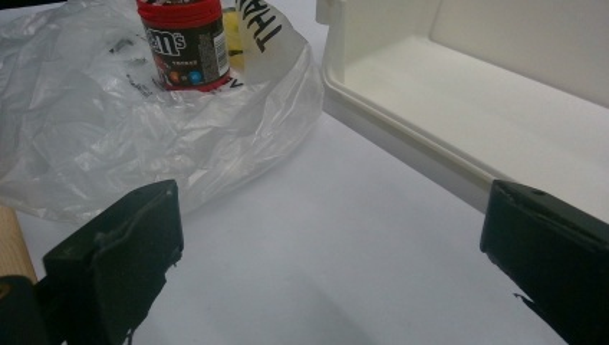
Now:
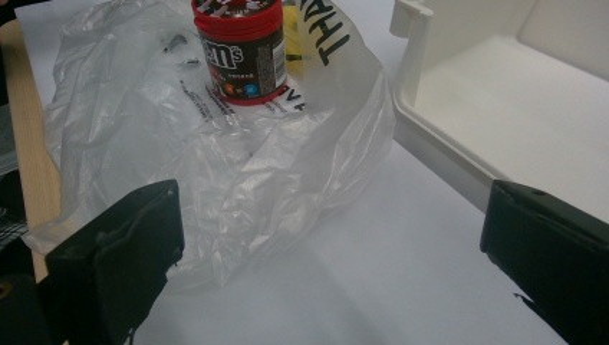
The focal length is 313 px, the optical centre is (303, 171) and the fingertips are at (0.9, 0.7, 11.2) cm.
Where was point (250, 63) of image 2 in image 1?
[192, 50]
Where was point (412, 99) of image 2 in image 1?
[340, 78]
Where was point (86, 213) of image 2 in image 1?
[24, 170]
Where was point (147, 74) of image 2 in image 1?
[92, 66]
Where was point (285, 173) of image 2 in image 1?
[223, 129]
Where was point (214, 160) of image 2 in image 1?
[159, 124]
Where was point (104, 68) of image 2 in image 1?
[46, 50]
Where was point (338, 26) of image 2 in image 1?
[272, 19]
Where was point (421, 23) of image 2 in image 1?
[338, 8]
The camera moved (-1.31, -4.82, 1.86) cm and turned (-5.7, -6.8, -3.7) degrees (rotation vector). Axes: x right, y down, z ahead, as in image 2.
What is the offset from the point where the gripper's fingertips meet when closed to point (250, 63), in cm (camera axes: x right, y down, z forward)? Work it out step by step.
Match in image 1: (192, 50)
Lens distortion: small
Without the rotation = (192, 50) rotated by (5.7, 6.8, 3.7) degrees = (237, 12)
Disparity in y = 12 - 63 = -51 px
Pixels from centre = 12 - 171 = -159 px
Depth = (focal length · move down - pixels from centre · move ahead) / disparity = (313 · (-4.82) - (-159) · 1.86) / (-51) = (-1508.66 - (-295.74)) / (-51) = -1212.92 / (-51) = 23.8 cm
Right of the camera = (x - centre x) · depth / focal length = (250 - 303) · 23.8 / 313 = -4.0 cm
Down from the camera = (y - centre y) · depth / focal length = (63 - 171) · 23.8 / 313 = -8.2 cm
From the fingertips = (right, down, depth) - fingertips = (-4.0, -8.2, 23.8) - (0.9, 0.7, 11.2) = (-4.9, -8.9, 12.6) cm
Would the fingertips close on that exact spot? no
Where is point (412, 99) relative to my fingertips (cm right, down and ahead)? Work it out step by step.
Match in image 1: (340, 78)
Lens distortion: small
Without the rotation = (340, 78) rotated by (5.7, 6.8, 3.7) degrees = (388, 44)
Disparity in y = 44 - 99 = -55 px
Pixels from centre = 44 - 171 = -127 px
Depth = (focal length · move down - pixels from centre · move ahead) / disparity = (313 · (-4.82) - (-127) · 1.86) / (-55) = (-1508.66 - (-236.22)) / (-55) = -1272.44 / (-55) = 23.1 cm
Right of the camera = (x - centre x) · depth / focal length = (412 - 303) · 23.1 / 313 = 8.0 cm
Down from the camera = (y - centre y) · depth / focal length = (99 - 171) · 23.1 / 313 = -5.3 cm
From the fingertips = (right, down, depth) - fingertips = (8.0, -5.3, 23.1) - (0.9, 0.7, 11.2) = (7.1, -6.0, 11.9) cm
Would the fingertips close on that exact spot? no
